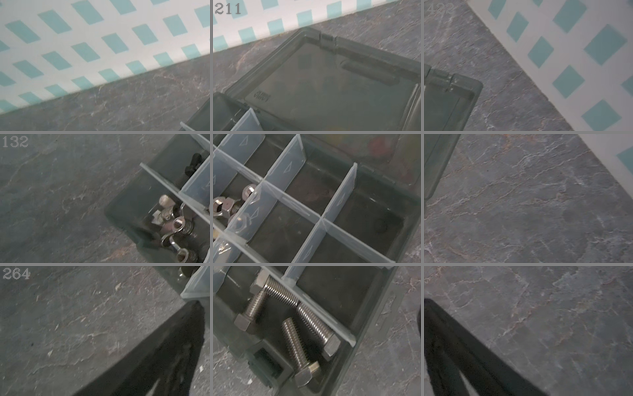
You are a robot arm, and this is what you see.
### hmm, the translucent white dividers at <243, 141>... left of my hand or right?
Looks like left.

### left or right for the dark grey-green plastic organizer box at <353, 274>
right

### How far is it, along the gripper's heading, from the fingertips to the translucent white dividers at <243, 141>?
Around 221 millimetres forward.

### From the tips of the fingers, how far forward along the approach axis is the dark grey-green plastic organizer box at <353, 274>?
109 millimetres from the fingertips.

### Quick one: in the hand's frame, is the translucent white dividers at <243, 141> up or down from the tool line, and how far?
Go 12 millimetres up.

